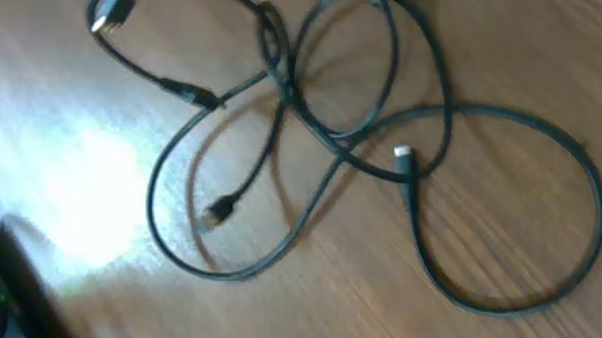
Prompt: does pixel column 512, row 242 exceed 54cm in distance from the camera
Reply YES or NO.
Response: NO

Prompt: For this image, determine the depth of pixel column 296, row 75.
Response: 43cm

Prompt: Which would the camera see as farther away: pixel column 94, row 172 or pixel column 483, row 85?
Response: pixel column 94, row 172

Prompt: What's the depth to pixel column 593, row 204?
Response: 31cm

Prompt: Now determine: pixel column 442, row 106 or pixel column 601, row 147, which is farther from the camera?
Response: pixel column 442, row 106

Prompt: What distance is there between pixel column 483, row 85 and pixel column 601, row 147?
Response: 9cm

